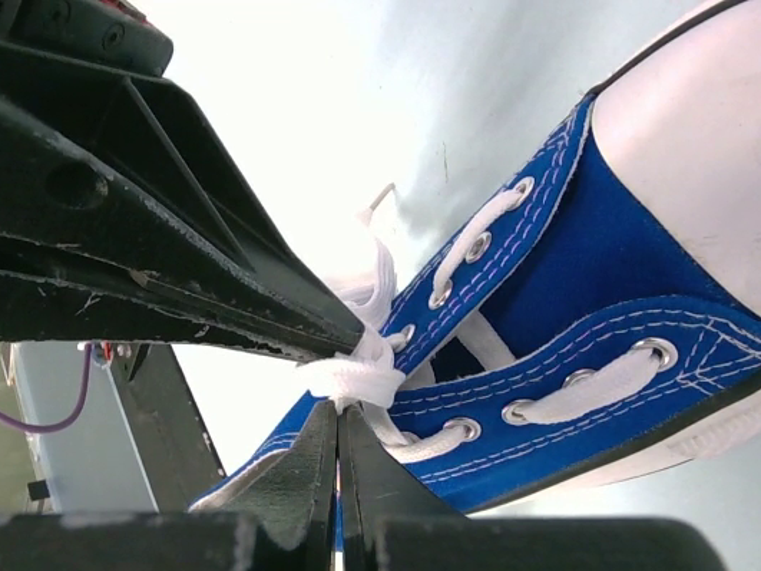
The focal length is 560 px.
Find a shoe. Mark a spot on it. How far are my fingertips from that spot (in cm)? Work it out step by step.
Where the fingertips would meet: pixel (338, 411), depth ≈ 14.9 cm
Shoe: pixel (596, 336), depth ≈ 12.7 cm
Forward = object depth - fingertip depth = 12.7 - 14.9 = -2.2 cm
Right of the fingertips ≈ 5.9 cm
Down from the fingertips ≈ -1.9 cm
Straight-line distance = √(forward² + right² + down²) = √((-2.2)² + 5.9² + (-1.9)²) = 6.6 cm
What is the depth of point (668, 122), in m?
0.12
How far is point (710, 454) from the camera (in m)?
0.14
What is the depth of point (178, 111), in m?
0.14
